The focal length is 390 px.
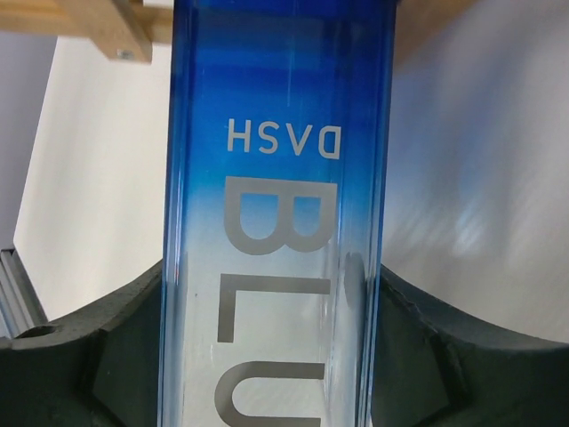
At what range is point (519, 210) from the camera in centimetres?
14.4

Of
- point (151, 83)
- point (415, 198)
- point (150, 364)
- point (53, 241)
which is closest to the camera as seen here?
point (150, 364)

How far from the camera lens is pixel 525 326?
0.142m

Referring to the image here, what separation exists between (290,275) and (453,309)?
4.1cm

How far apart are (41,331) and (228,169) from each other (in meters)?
0.056

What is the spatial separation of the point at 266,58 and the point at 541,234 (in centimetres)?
11.5

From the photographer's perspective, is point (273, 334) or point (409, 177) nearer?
point (273, 334)

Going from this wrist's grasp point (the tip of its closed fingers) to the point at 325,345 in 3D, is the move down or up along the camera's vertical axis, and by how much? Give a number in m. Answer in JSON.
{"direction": "down", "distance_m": 0.019}

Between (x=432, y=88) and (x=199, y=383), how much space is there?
14.5 cm

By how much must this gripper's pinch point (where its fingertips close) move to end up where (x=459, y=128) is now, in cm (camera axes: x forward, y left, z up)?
(0.9, -7.7, 5.2)

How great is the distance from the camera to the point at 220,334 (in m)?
0.104

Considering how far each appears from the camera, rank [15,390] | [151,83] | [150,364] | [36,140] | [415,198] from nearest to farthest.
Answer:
1. [15,390]
2. [150,364]
3. [415,198]
4. [151,83]
5. [36,140]

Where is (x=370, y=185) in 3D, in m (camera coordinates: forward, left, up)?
(0.105, -0.023, 0.008)

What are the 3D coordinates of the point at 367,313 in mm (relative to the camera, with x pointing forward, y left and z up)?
(106, -23, -28)

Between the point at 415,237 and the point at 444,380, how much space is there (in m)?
0.106

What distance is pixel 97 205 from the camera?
359mm

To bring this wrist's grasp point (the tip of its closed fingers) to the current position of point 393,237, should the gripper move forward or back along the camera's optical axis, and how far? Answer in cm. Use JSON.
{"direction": "forward", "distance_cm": 2.6}

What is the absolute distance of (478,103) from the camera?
154mm

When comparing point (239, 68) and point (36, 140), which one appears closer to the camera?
point (239, 68)

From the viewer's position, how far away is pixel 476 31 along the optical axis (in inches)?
6.08

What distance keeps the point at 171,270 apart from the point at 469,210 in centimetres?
11.8

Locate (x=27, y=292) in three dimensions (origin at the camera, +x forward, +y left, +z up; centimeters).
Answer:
(48.2, 33.2, -10.2)

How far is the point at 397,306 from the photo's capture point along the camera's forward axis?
94mm

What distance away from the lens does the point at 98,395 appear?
0.069 meters

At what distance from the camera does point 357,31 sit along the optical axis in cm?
10.4

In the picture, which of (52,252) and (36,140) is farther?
(36,140)

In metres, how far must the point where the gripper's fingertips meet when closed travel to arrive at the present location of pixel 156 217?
0.172
